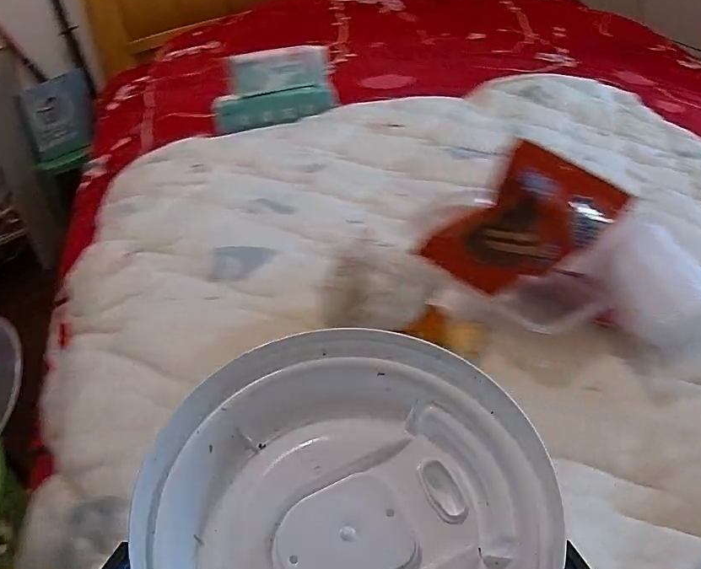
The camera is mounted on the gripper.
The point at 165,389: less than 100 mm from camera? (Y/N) N
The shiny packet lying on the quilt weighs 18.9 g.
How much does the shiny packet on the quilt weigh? 18.9 g
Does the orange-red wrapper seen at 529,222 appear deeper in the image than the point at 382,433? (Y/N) Y
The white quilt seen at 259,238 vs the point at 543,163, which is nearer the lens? the point at 543,163
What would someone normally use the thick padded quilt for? It is normally used to keep a person warm or comfortable in bed.
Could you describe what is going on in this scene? A pale quilt is spread over a bed with a red patterned cover, and a round white plastic piece fills the bottom of the view. A shiny orange-red packet and some blurry, see-through packaging lie on the quilt. Two stacked packs sit further back, and various household things are at the left.
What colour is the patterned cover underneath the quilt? The cover is red.
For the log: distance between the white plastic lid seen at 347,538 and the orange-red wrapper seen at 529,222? about 197 mm
